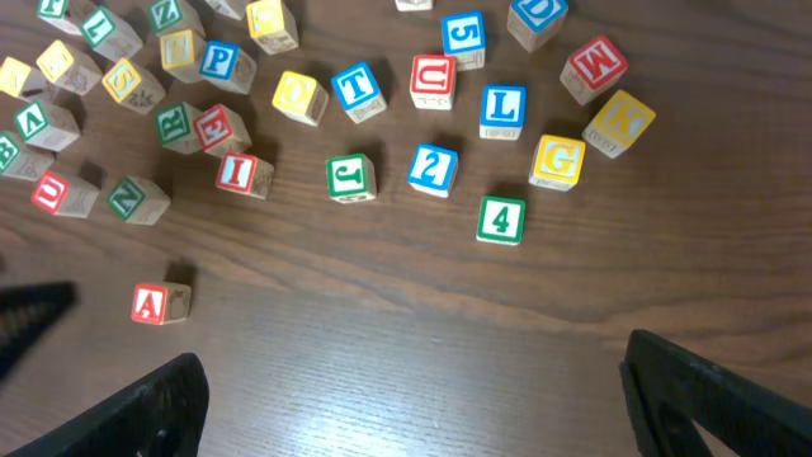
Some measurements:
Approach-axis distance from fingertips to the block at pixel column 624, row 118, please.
around 21.1 centimeters
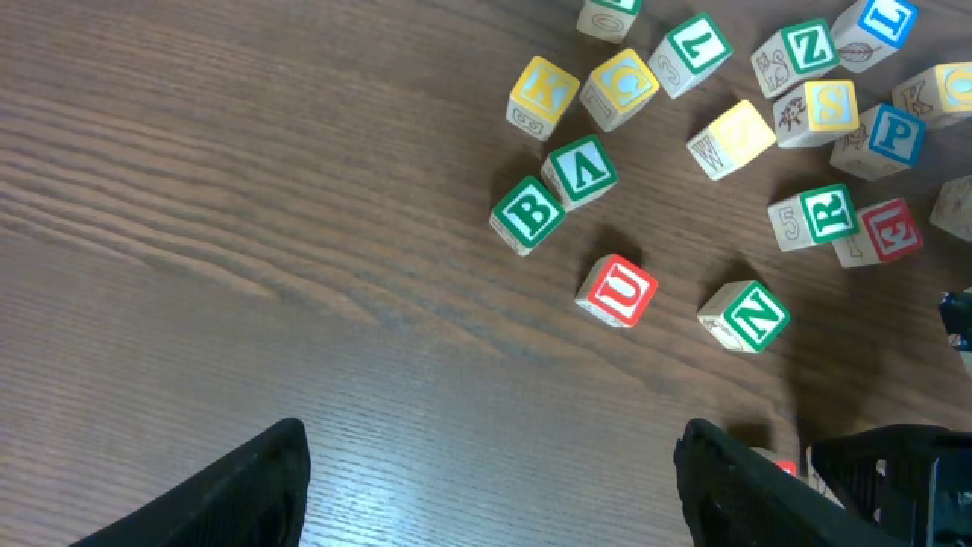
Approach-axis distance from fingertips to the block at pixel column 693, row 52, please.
around 23.7 centimeters
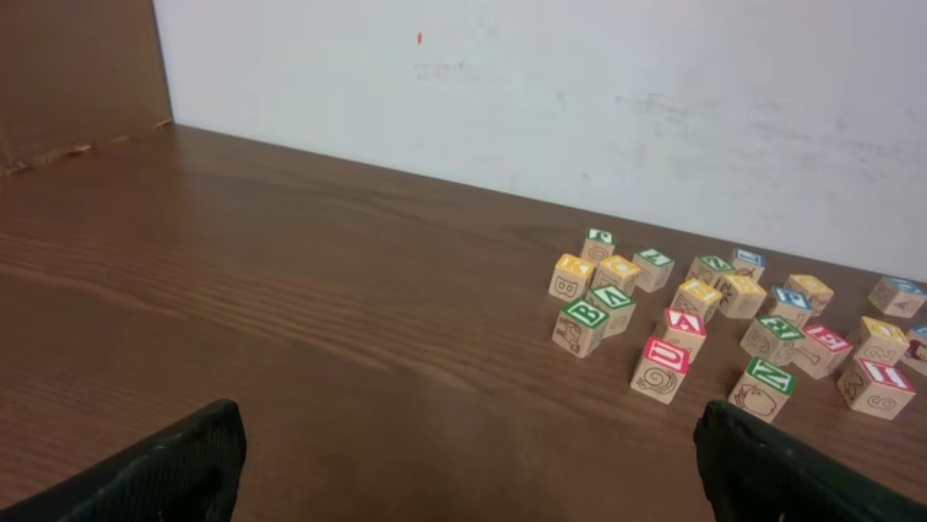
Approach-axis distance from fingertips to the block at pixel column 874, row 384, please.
around 20.1 centimeters
